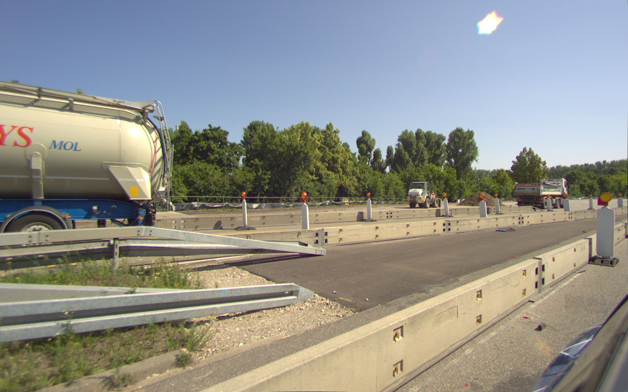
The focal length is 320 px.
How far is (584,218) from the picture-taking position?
19425 mm

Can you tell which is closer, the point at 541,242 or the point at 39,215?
the point at 39,215

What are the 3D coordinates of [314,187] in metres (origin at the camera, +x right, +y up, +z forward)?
(0.56, 0.49, 35.91)

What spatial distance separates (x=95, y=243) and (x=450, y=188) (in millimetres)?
67326

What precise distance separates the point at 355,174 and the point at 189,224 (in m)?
31.2

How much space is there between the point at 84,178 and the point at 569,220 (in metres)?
22.2

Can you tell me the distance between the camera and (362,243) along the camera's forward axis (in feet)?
33.0

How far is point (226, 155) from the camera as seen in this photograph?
107ft

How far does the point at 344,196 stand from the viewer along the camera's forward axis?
142ft

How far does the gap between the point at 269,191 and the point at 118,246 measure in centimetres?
2457

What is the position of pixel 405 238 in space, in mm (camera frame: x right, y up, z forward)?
(3286, -1531, 11159)

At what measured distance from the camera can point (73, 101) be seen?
7956 mm

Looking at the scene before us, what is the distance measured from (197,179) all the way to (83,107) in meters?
17.4

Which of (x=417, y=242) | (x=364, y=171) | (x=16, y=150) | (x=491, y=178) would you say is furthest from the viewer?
(x=491, y=178)

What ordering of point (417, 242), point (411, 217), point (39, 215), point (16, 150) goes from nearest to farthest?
point (16, 150)
point (39, 215)
point (417, 242)
point (411, 217)

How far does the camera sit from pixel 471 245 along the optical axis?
9.57m

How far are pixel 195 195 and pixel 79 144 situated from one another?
57.1 ft

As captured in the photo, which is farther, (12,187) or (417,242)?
(417,242)

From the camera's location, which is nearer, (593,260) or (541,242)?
(593,260)

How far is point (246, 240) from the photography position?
6.59 m

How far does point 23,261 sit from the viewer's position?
464 centimetres

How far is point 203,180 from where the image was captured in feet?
83.1

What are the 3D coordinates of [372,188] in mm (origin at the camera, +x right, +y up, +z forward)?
(8956, 451, 46544)
